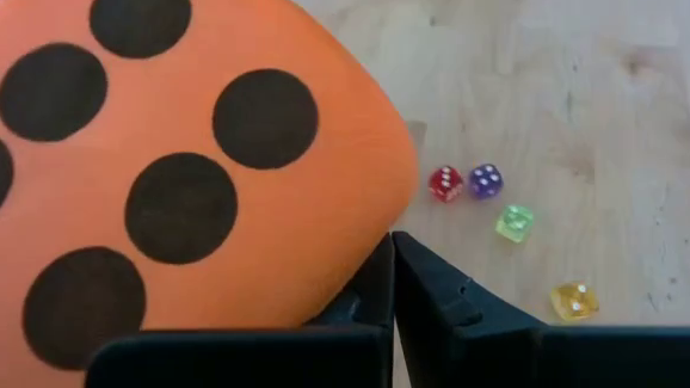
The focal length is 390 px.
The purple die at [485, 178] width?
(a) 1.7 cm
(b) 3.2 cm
a
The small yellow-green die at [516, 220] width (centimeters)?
1.4 cm
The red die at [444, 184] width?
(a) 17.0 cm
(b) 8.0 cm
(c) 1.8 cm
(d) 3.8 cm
c
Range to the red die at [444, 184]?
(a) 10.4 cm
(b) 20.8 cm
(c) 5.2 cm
b
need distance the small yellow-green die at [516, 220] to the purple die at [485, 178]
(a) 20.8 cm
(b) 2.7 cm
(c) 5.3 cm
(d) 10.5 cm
b
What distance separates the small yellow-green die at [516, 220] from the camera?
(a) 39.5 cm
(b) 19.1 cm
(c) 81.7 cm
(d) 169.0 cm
b
